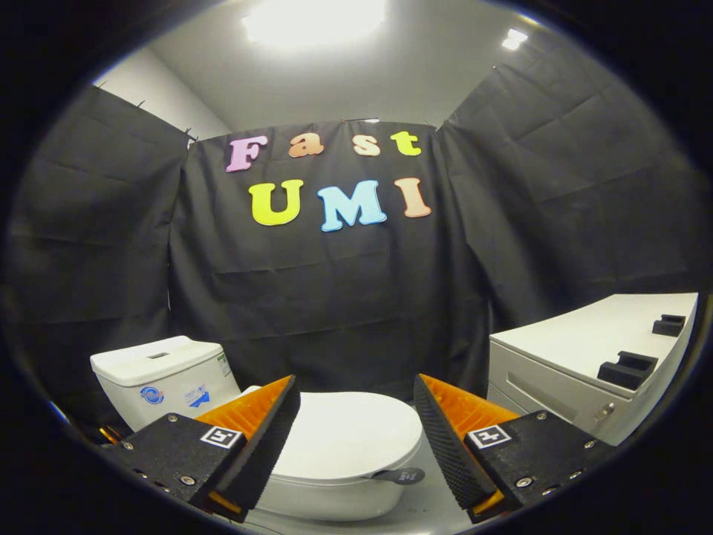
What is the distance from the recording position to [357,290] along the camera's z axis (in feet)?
3.898

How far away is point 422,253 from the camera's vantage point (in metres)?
1.265

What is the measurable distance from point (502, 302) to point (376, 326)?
0.612 meters

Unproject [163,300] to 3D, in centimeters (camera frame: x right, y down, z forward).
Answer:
(-95.3, 17.1, 90.7)

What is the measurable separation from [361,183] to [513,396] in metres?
1.364

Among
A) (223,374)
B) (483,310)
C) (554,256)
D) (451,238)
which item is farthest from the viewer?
(451,238)

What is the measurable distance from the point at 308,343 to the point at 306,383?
0.238 meters

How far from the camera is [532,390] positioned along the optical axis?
25.8 cm

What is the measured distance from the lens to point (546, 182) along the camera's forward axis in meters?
0.728

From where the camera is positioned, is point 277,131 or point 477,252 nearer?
point 477,252

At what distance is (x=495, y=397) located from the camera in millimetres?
389

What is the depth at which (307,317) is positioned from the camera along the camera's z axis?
1132 mm

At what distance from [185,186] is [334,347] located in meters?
1.439

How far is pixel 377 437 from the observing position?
1.029 feet

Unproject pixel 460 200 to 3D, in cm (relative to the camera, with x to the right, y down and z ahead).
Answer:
(57.4, -43.7, 122.8)

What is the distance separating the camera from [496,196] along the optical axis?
1.024 metres

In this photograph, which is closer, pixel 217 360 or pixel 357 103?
pixel 217 360

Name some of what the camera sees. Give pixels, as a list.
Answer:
- bowl (334, 501)
